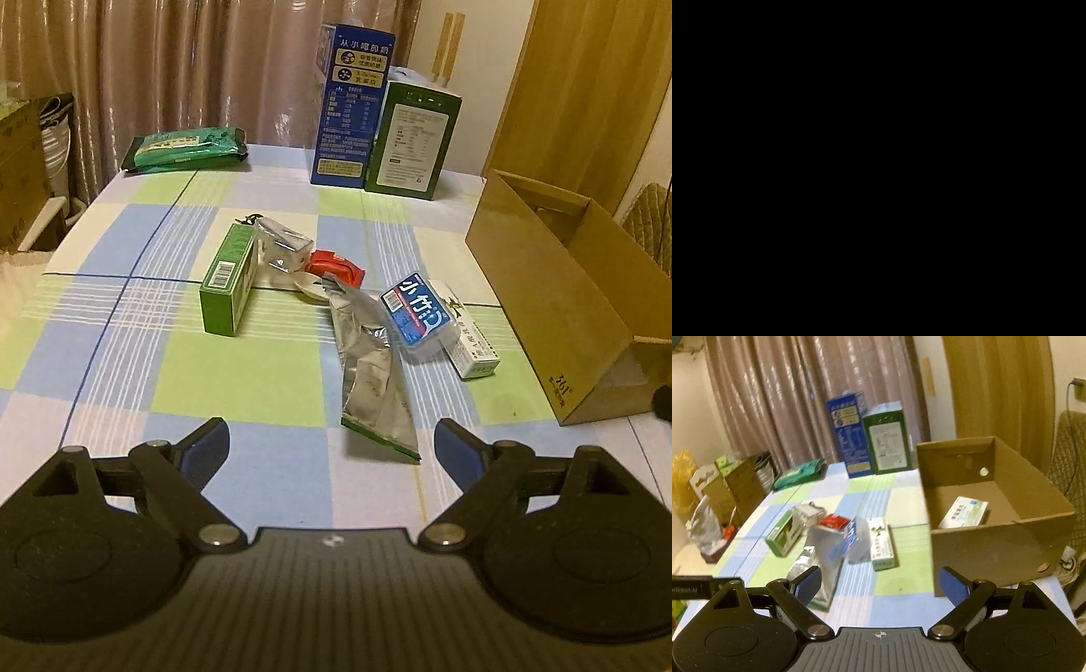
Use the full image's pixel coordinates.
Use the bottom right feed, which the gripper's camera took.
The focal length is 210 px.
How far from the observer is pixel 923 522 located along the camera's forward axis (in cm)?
45.8

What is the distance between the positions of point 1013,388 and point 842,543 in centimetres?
84.8

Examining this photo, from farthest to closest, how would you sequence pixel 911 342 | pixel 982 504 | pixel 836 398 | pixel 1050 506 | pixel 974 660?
pixel 911 342
pixel 836 398
pixel 982 504
pixel 1050 506
pixel 974 660

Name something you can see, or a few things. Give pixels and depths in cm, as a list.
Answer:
- white medicine box [964, 512]: 40.8 cm
- cardboard box [994, 549]: 23.1 cm

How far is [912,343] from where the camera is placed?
1.20 meters

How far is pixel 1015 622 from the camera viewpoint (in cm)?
5.1

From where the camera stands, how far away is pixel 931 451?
0.51 meters

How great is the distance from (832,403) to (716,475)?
1368 mm

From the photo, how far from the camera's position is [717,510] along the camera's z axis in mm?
1125

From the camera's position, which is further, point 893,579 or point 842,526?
point 842,526

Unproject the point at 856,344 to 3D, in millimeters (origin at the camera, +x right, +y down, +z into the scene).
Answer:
(-169, -1191, 1245)

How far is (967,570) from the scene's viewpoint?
0.837 ft

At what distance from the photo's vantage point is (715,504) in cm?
110.8

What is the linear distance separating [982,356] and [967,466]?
49.4cm

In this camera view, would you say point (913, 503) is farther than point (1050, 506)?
Yes

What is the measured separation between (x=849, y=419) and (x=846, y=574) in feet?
1.51

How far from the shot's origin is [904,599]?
0.30m

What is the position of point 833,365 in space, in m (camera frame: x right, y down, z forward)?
(-0.343, -1.061, 1.343)
